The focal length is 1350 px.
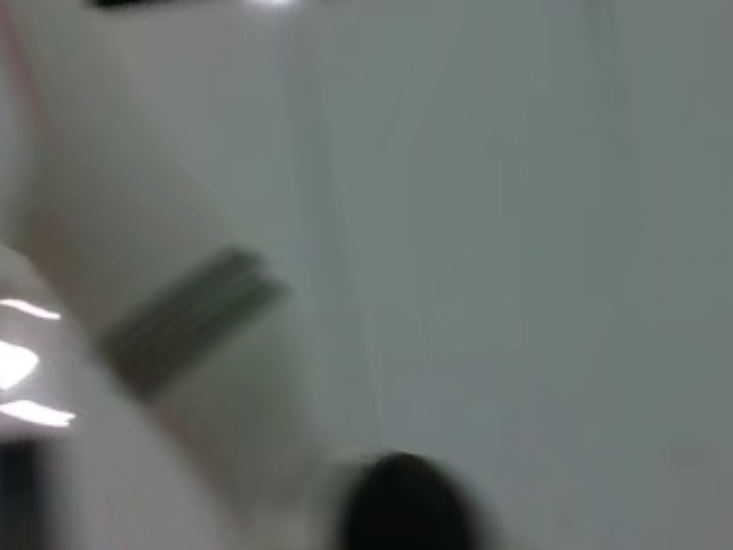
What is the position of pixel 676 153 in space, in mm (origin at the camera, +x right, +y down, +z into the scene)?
(340, -135, 1466)

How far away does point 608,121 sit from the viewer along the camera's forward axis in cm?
149.1

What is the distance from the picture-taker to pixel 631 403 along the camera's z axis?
1.444 meters

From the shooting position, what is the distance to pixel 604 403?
1.452 meters

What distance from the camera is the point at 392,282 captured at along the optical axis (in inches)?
60.46

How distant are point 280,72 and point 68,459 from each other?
511 millimetres

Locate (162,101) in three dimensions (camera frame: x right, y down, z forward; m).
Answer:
(-0.238, -0.204, 1.635)

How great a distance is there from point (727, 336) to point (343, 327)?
43.1cm

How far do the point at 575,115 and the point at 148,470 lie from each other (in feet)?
2.085

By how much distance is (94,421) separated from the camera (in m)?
1.617

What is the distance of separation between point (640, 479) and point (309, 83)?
0.592m

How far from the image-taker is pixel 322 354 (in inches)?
60.94

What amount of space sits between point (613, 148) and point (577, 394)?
27.7cm

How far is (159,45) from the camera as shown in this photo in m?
1.645

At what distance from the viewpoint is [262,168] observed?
5.224ft

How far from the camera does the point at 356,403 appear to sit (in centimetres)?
153.2

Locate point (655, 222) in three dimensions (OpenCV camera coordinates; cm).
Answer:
(31.7, -5.8, 146.2)

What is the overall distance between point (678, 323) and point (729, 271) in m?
0.079
